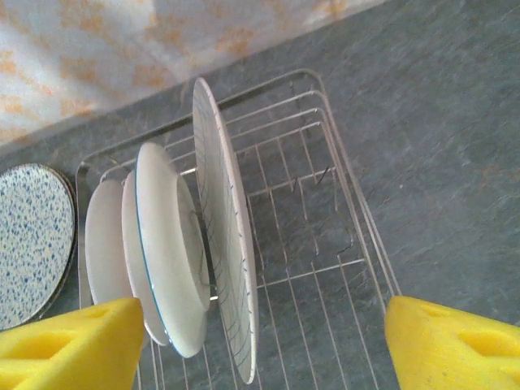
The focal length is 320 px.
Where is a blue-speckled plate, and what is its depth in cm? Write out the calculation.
Pixel: (36, 202)
Edge pixels: (37, 164), (37, 314)
Size in pixels = 314 - 164 = 150 px
Actual size ≈ 23.7 cm
Depth = focal length × actual size / size in pixels = 320 × 23.7 / 150 = 50.6 cm
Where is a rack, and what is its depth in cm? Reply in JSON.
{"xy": [327, 283], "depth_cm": 36.8}
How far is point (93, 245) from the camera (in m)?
0.261
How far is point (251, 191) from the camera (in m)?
0.424
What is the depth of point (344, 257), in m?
0.369
